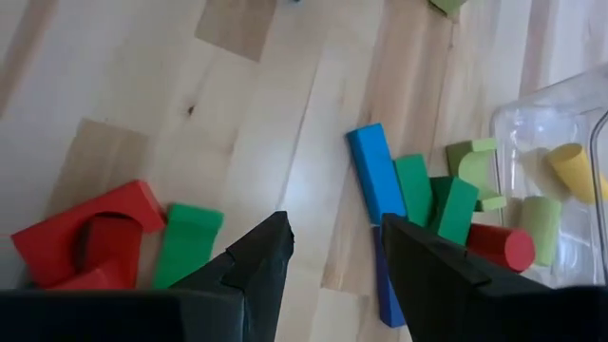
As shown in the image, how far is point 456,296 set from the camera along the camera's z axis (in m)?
0.063

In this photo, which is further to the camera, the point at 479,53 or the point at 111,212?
the point at 479,53

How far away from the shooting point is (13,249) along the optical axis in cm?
16.4

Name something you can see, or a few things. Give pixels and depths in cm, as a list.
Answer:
- red cylinder (498, 244): 22.1 cm
- red arch (52, 243): 14.7 cm
- blue bar (376, 176): 23.2 cm

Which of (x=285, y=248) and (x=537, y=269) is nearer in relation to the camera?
(x=285, y=248)

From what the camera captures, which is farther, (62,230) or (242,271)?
(62,230)

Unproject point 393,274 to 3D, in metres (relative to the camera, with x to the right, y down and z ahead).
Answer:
(0.026, 0.031, 0.095)

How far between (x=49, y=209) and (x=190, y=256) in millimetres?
82

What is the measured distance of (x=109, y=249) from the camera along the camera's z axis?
0.166m

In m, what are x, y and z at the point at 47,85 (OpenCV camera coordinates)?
(-0.151, -0.050, 0.174)

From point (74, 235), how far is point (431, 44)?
30.5cm

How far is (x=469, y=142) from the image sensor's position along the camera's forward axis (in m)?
0.254

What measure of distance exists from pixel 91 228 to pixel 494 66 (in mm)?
365

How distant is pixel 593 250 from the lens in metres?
0.341

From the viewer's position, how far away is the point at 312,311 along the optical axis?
22.1cm

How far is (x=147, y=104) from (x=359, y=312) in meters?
0.210

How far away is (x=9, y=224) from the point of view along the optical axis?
0.164 meters

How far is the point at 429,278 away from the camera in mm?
74
